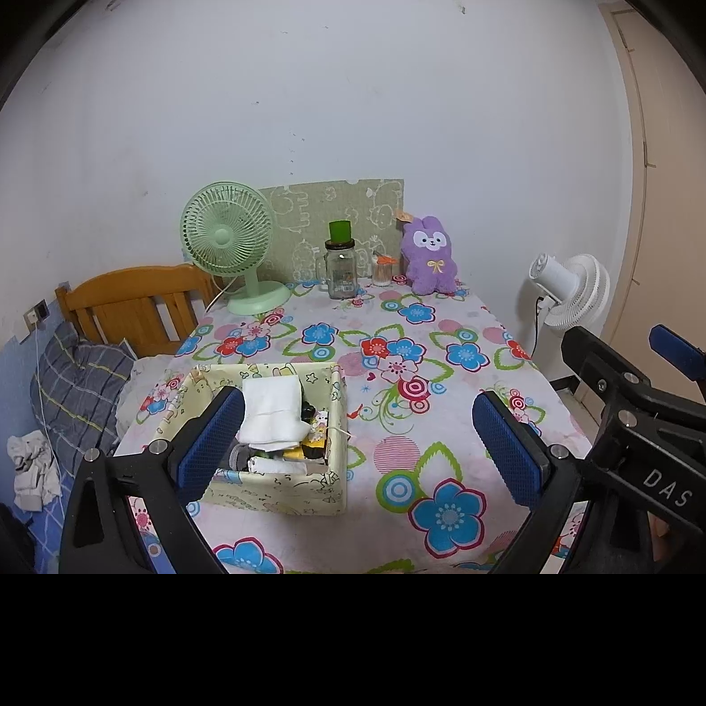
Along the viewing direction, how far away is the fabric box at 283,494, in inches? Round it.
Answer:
7 in
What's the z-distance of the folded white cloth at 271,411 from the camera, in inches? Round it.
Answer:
10 in
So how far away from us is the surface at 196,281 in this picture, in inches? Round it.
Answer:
30 in
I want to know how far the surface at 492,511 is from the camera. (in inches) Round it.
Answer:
8 in
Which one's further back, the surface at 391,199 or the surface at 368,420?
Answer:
the surface at 391,199
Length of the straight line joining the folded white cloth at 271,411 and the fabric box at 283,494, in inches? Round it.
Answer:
4 in
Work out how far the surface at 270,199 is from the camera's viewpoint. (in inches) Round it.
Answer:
28 in
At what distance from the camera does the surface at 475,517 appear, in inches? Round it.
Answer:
7 in
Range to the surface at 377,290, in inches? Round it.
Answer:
28 in
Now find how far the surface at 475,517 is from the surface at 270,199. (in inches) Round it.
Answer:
32 in
